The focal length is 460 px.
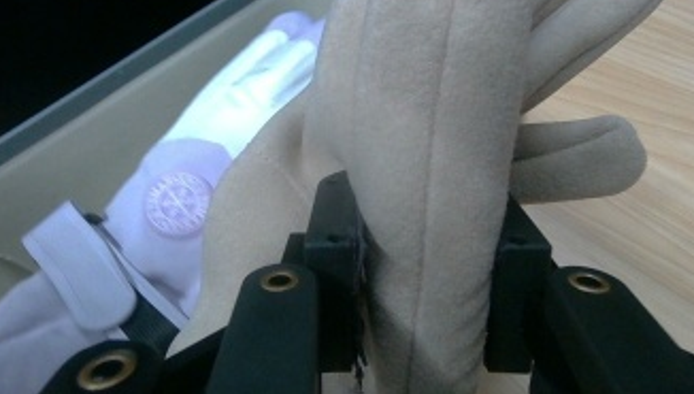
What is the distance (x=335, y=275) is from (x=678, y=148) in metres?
0.264

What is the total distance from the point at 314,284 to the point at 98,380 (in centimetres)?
3.0

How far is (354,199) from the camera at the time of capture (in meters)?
0.088

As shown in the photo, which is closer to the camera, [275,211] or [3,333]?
[275,211]

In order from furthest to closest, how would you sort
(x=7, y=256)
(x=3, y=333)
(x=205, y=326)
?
1. (x=7, y=256)
2. (x=3, y=333)
3. (x=205, y=326)

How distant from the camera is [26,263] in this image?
27.6 cm

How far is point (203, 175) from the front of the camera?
0.213 m

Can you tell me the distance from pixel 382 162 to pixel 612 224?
21.2 cm

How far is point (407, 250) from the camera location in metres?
0.076

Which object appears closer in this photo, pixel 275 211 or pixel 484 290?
pixel 484 290

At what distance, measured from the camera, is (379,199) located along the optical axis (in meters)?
0.077

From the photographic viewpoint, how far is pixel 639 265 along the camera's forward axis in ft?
0.736

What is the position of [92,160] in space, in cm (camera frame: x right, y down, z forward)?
(-14.8, -2.1, 27.3)

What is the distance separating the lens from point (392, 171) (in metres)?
0.075

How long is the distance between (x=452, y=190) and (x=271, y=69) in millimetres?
182

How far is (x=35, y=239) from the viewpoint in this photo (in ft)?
0.698

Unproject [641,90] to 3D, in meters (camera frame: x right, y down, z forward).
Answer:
(0.185, -0.067, 0.281)

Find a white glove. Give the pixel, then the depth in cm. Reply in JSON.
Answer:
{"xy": [175, 190], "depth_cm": 21.0}
